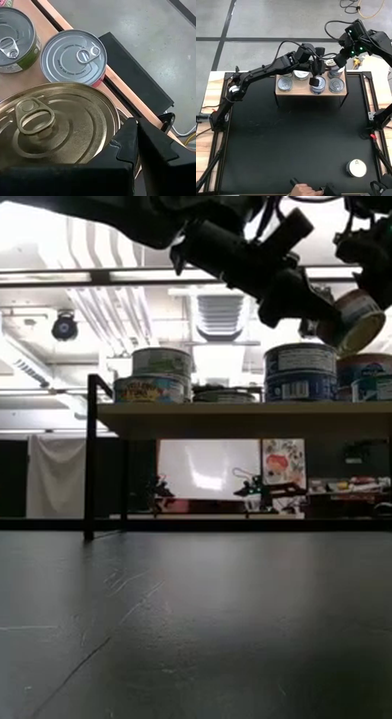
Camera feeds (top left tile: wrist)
Question: Check whether the distance from the camera to the gold-topped tin near <42, 135> is below 5.1 centimetres.
Answer: Nope.

Question: Which is the more distant of the silver-topped tins near <1, 37> and the spot at pixel <89, 108>?
Answer: The silver-topped tins near <1, 37>.

Question: Need depth of the spot at pixel <62, 63> from the camera. A rough figure will do. Write numbers in words.
Answer: Twenty-three centimetres.

Question: Which has the larger depth value, the spot at pixel <147, 57> or the spot at pixel <181, 148>?
Answer: The spot at pixel <147, 57>.

Question: The spot at pixel <54, 62> closer than the spot at pixel <146, 141>?
Answer: Nope.

Question: Tell me if the spot at pixel <24, 107> is nearer to the camera than 6 centimetres.
Answer: Nope.

Question: The gold-topped tin near <42, 135> to the spot at pixel <62, 63>, how far? A rough figure will do. Write numbers in words.
Answer: Thirteen centimetres.

